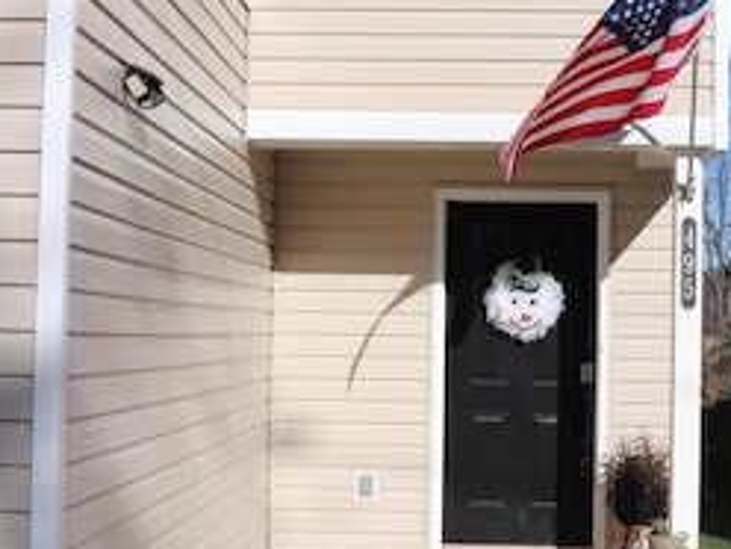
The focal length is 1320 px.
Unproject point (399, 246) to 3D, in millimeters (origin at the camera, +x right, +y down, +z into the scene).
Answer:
(197, -159, 7516)

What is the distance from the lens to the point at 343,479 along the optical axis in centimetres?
751

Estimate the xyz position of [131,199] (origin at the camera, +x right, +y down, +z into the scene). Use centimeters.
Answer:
(-79, -26, 457)

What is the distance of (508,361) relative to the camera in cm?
752

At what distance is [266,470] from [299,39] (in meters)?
2.40

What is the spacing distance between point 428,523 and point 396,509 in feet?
0.66

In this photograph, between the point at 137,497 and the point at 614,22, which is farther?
the point at 614,22

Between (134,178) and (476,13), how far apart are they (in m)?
2.79

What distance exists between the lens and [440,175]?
7508mm

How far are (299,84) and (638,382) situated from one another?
8.14ft

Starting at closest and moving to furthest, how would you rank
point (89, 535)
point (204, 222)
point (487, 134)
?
point (89, 535)
point (204, 222)
point (487, 134)

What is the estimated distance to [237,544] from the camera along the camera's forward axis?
265 inches

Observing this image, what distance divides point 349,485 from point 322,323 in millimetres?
922

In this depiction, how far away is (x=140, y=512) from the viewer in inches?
188

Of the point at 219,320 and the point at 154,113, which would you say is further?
the point at 219,320

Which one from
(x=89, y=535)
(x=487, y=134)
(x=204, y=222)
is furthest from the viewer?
(x=487, y=134)

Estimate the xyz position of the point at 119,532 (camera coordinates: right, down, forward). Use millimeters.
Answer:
(-807, 852, 4503)

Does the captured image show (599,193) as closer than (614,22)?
No

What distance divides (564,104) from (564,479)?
241 centimetres

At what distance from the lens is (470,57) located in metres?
6.84

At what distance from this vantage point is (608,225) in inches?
290

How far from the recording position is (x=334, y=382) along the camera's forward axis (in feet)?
24.7

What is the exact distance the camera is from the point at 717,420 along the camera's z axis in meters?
16.2
